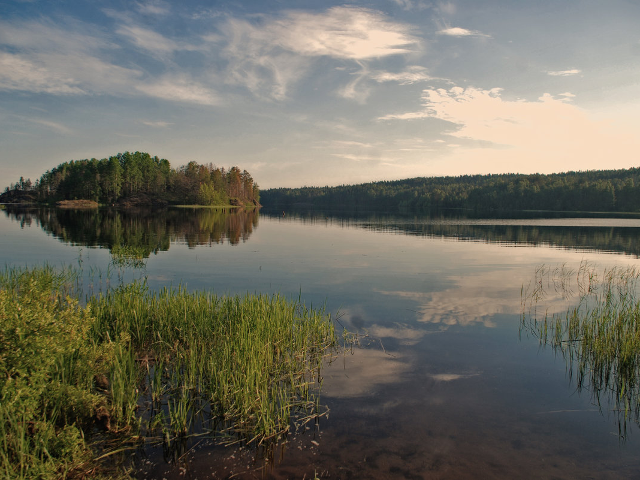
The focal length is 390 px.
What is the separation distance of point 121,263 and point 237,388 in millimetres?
19246

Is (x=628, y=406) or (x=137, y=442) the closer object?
(x=137, y=442)

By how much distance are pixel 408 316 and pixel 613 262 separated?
2205cm

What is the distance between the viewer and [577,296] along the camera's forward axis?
1814 cm

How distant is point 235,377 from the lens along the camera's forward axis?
316 inches

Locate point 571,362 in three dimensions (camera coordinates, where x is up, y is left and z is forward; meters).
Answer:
(-3.44, -7.06, 10.58)

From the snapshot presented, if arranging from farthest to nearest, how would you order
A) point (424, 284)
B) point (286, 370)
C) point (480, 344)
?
point (424, 284)
point (480, 344)
point (286, 370)

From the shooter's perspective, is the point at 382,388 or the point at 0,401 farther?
the point at 382,388

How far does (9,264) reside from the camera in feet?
77.2

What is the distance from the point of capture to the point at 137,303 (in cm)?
1074

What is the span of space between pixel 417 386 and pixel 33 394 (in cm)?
764

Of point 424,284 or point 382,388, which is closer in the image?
point 382,388

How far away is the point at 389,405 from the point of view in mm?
8510

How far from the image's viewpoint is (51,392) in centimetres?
633

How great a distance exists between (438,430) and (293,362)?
376cm

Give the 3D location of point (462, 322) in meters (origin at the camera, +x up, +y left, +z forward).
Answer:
(-3.19, -5.49, 14.65)

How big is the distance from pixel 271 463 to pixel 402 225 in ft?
227

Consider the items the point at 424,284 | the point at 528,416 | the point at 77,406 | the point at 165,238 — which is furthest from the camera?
the point at 165,238

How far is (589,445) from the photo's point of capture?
716 cm

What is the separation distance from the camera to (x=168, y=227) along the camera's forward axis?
55.1 m

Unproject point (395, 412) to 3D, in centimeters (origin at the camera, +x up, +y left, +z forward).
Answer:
(-371, -163, 823)

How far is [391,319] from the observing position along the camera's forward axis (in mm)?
14798

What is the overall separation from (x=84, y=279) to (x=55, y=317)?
562 inches
